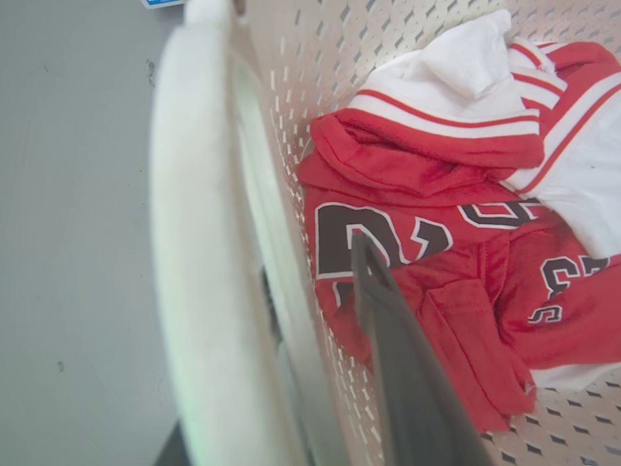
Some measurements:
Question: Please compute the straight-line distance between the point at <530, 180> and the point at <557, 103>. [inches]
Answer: 2 inches.

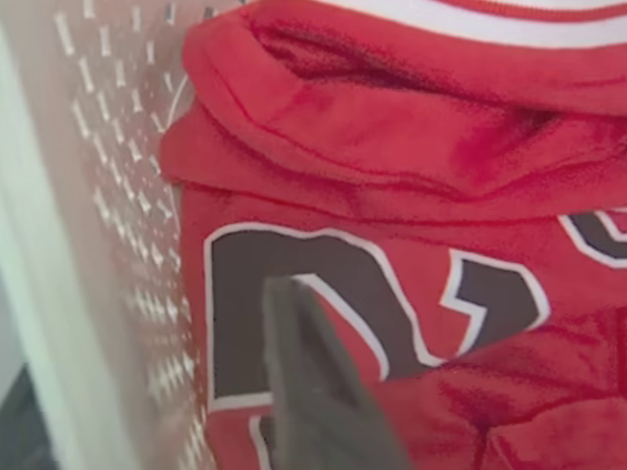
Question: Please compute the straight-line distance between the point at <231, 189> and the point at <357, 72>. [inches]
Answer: 2 inches.

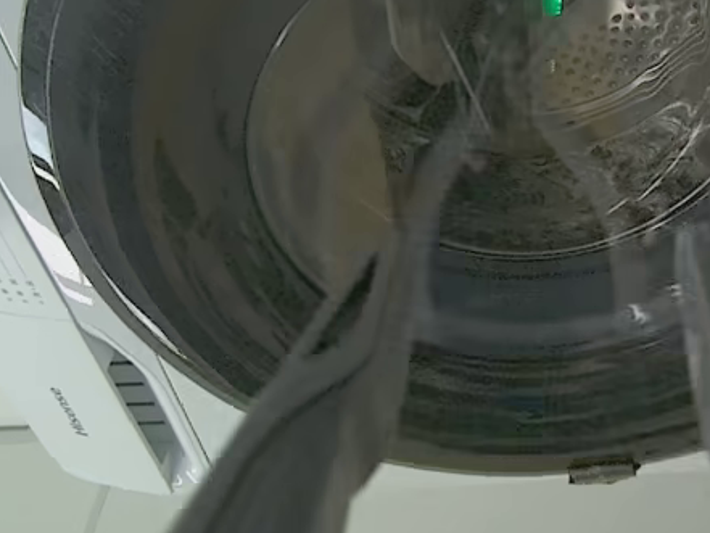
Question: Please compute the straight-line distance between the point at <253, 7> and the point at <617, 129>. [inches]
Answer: 9 inches.

